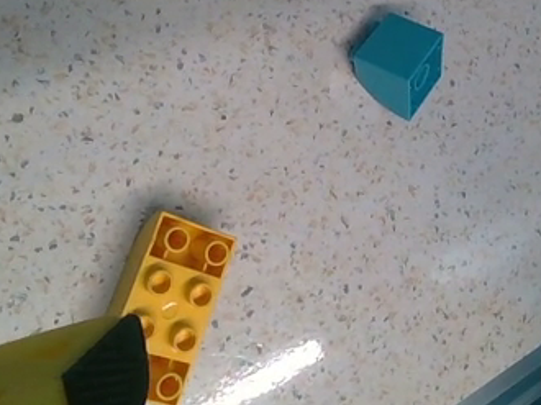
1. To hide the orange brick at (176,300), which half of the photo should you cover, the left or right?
left
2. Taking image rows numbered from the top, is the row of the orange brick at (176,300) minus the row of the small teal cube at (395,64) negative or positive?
positive
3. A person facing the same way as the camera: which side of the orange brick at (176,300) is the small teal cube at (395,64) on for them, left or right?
right
